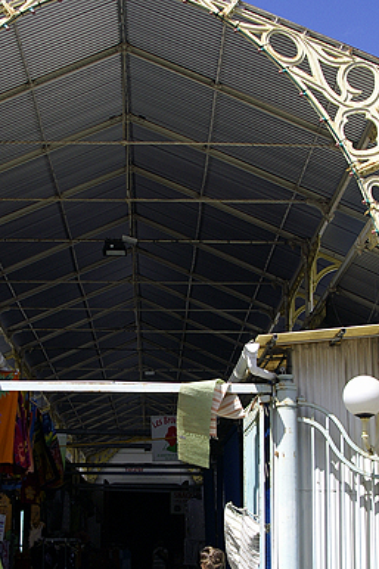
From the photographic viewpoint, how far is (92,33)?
10693mm

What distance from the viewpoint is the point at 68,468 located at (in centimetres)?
1792

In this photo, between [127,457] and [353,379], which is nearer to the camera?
[353,379]

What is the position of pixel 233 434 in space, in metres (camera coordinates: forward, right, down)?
(12.67, 0.61, 2.08)

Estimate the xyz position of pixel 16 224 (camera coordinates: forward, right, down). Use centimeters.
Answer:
(1443, -274, -95)

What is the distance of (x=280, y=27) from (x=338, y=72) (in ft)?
2.50

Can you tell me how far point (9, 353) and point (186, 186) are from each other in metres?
7.69

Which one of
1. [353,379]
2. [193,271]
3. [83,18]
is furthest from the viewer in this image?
[193,271]

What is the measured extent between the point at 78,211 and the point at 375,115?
20.8 feet

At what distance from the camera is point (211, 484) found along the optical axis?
1715 cm

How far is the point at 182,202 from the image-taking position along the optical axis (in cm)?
1450

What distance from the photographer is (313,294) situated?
1378 cm

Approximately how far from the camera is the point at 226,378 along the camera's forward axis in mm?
24188

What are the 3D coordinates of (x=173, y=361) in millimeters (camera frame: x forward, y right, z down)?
(24415, -435, 2071)

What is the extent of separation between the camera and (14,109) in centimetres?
1136

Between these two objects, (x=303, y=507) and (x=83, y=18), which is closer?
(x=303, y=507)

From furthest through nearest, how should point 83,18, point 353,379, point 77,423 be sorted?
1. point 77,423
2. point 83,18
3. point 353,379

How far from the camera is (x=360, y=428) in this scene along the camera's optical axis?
9021 millimetres

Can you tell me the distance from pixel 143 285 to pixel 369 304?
555cm

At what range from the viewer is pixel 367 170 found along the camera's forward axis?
30.9ft

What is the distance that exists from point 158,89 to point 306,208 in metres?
2.87

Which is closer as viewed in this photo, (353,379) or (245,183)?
(353,379)

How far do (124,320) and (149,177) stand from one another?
713 centimetres
